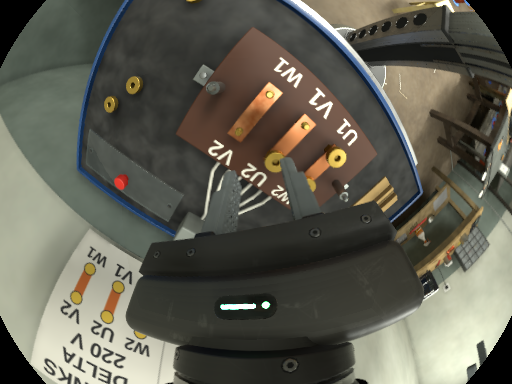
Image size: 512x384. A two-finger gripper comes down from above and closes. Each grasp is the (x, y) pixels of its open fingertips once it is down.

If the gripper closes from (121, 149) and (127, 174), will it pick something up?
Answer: No

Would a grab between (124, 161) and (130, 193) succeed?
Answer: Yes

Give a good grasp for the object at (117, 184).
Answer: [[118, 168], [132, 187]]

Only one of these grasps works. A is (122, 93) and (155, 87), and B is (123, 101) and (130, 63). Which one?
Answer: A

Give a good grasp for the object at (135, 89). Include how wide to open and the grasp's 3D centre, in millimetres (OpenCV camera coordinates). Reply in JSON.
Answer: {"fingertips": [[137, 99], [138, 69]], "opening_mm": 47, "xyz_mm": [-171, -155, 171]}

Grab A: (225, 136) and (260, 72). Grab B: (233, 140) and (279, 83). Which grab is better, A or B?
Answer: B

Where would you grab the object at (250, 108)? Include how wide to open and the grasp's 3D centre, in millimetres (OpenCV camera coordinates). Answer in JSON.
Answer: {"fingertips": [[239, 101], [267, 122]], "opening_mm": 42, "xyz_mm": [-2, -94, 186]}

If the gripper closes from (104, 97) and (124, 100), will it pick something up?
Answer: Yes

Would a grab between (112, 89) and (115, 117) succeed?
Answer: Yes

